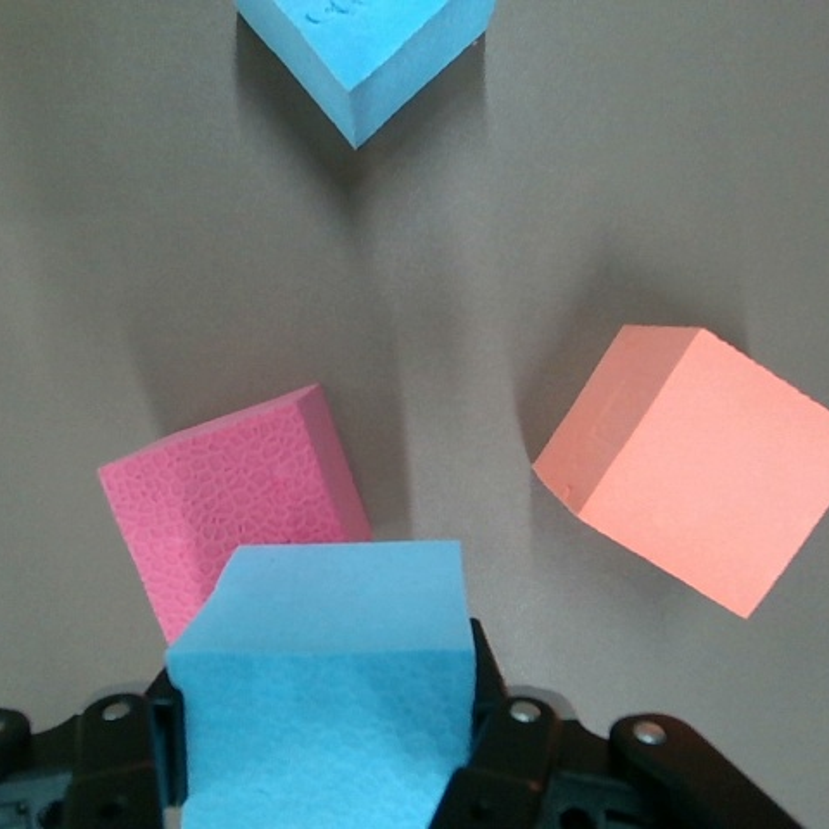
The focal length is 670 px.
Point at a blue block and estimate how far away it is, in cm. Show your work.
Location: (325, 665)
Edge pixels: (183, 691), (474, 683)
Apparent size = sqrt((474 - 183)^2 + (691 - 683)^2) = 291 px
Real size ≈ 5.3 cm
Depth = focal length * real size / apparent size = 670 * 5.3 / 291 = 12.2 cm
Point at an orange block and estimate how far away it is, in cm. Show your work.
Location: (696, 458)
Edge pixels: (585, 387), (809, 531)
Apparent size = sqrt((809 - 585)^2 + (531 - 387)^2) = 266 px
Real size ≈ 8.0 cm
Depth = focal length * real size / apparent size = 670 * 8.0 / 266 = 20.2 cm
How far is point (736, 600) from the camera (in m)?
0.191
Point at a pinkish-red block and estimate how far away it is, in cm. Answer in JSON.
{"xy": [256, 475], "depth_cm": 18.6}
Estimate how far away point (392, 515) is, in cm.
24.8
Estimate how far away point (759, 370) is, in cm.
18.0
